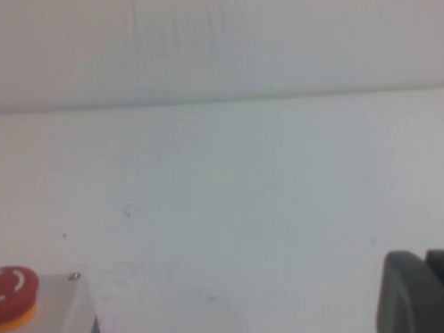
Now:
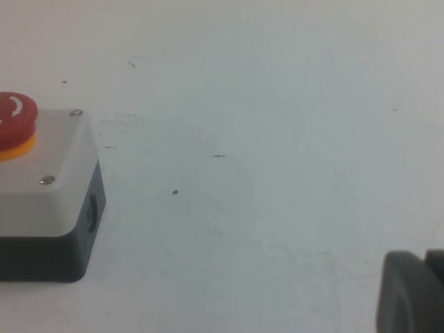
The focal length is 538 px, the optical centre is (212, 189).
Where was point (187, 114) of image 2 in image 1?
[179, 258]
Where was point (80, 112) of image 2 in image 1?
[78, 275]
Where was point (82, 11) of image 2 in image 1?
[79, 166]
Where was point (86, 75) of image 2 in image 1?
[84, 227]
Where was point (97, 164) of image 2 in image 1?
[95, 321]
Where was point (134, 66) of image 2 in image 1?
[128, 215]
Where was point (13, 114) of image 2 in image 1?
[16, 289]
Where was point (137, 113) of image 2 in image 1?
[132, 261]
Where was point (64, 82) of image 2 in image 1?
[64, 236]
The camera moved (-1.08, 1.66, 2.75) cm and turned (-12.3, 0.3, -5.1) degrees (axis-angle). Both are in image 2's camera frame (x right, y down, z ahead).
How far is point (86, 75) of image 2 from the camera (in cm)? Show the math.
Match in image 1: (84, 227)
Lens distortion: small
With the camera's turn undone = (84, 227) rotated by (12.3, -0.3, 5.1) degrees = (82, 99)
Parallax in y = 99 − 75 = 24 px
Pixels from centre = 99 − 189 = -90 px
Depth = (focal length × move down − pixels from centre × move ahead) ÷ parallax = (538 × 1.66 − (-90) × 2.75) ÷ 24 = (893.08 − (-247.5)) ÷ 24 = 1140.58 ÷ 24 = 47.5 cm
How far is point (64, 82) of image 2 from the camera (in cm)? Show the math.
Match in image 1: (64, 236)
Lens distortion: small
With the camera's turn undone = (64, 236) rotated by (12.3, -0.3, 5.1) degrees = (61, 106)
Parallax in y = 106 − 82 = 24 px
Pixels from centre = 106 − 189 = -83 px
Depth = (focal length × move down − pixels from centre × move ahead) ÷ parallax = (538 × 1.66 − (-83) × 2.75) ÷ 24 = (893.08 − (-228.25)) ÷ 24 = 1121.33 ÷ 24 = 46.7 cm
